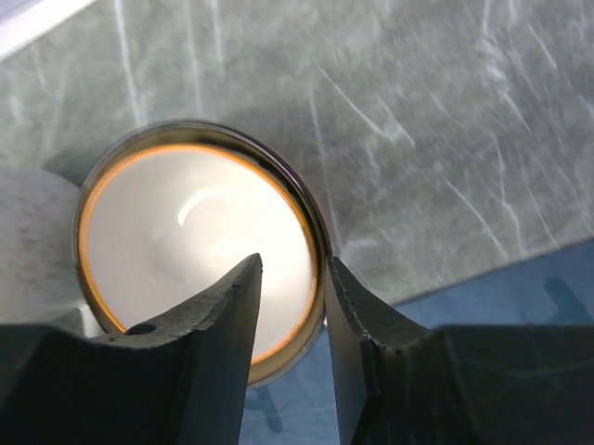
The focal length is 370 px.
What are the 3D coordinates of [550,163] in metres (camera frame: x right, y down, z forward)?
(0.129, -0.030, 0.188)

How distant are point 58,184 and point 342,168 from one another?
16.7 cm

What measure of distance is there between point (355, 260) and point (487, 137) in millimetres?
99

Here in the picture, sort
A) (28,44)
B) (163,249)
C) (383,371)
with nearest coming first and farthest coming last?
1. (383,371)
2. (163,249)
3. (28,44)

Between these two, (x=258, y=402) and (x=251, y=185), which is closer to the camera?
(x=251, y=185)

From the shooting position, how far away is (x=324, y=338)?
0.230 meters

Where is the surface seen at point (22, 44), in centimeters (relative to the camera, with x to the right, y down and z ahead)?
(-18.3, -11.5, 23.5)

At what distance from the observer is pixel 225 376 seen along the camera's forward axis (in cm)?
9.2

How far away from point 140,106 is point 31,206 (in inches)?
3.35

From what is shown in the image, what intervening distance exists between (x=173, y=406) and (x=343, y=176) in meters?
0.165

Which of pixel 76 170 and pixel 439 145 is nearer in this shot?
pixel 439 145

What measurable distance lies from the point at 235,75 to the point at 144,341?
0.601ft

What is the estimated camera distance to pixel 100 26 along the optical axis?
0.222 metres

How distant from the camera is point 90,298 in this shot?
0.600ft

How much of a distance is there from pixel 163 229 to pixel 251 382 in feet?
0.283

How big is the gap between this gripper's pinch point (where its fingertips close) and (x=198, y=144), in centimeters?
6.4

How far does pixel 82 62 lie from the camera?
22.9 centimetres

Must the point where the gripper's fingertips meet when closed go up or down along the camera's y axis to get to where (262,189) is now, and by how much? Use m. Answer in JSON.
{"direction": "up", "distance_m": 0.032}

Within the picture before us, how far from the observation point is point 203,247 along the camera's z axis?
0.186 meters

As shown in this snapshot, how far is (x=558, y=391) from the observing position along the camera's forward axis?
0.031 m

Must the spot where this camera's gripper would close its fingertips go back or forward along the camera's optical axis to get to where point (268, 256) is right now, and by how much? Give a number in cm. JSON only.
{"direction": "forward", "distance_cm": 2.7}

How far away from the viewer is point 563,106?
0.182 m

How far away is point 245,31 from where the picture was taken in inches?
8.08

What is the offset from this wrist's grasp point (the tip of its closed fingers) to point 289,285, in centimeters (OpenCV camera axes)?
(-0.1, 1.1, 1.9)

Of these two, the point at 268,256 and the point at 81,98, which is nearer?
the point at 268,256

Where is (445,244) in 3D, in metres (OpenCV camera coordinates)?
(0.081, 0.013, 0.207)

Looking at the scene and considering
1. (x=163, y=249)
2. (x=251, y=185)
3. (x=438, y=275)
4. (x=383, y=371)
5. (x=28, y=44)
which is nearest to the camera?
(x=383, y=371)
